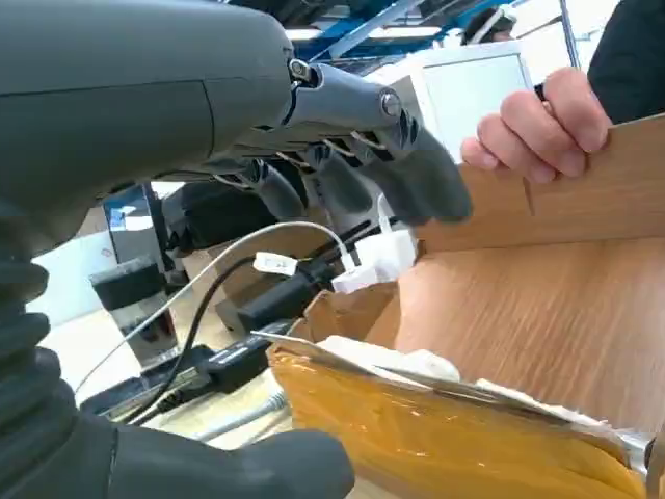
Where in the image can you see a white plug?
(377, 261)

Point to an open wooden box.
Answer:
[575,323]

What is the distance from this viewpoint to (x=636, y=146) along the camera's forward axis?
21.6cm

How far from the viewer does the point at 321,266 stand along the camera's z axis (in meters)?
0.555

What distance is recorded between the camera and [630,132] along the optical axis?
8.49 inches

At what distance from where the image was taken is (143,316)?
2.049 feet

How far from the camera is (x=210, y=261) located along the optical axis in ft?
2.372

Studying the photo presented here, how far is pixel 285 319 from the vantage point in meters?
0.504

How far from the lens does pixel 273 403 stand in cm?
33.8

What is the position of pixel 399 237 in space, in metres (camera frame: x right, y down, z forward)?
(0.063, -0.011, 0.423)

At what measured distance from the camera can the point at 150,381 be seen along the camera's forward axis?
0.515m
